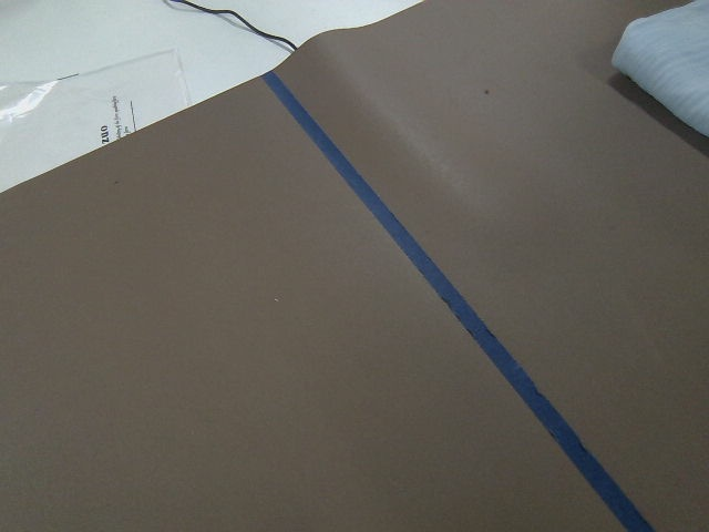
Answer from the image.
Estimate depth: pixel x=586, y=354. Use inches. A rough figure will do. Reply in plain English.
The camera is 10 inches from pixel x=586, y=354.

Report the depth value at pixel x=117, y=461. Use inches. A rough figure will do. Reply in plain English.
I'd estimate 10 inches.

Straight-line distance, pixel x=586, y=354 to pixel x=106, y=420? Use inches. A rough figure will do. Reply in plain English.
Estimated: 10 inches.

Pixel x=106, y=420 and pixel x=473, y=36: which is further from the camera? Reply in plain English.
It would be pixel x=473, y=36.

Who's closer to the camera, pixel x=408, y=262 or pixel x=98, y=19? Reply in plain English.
The nearer one is pixel x=408, y=262.

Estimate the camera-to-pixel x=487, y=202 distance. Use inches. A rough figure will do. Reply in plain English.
Approximately 13 inches.

